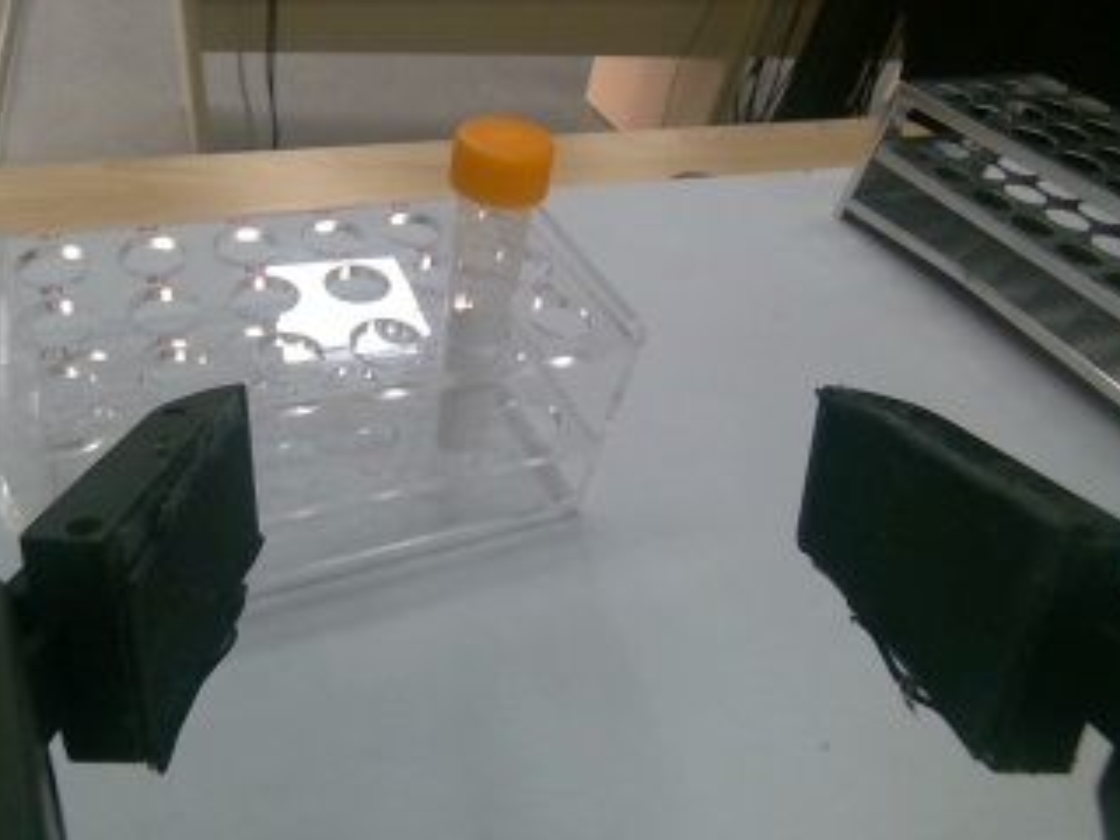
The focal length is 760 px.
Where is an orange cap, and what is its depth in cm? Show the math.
Location: (505, 145)
Opposite edges: (452, 154), (552, 168)
Size in pixels = sqrt((552 - 452)**2 + (168 - 154)**2) = 101 px
Real size ~ 2.1 cm
Depth = focal length * real size / size in pixels = 760 * 2.1 / 101 = 15.8 cm
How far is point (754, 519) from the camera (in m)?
0.252
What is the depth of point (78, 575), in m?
0.064
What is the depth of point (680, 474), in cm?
26.3
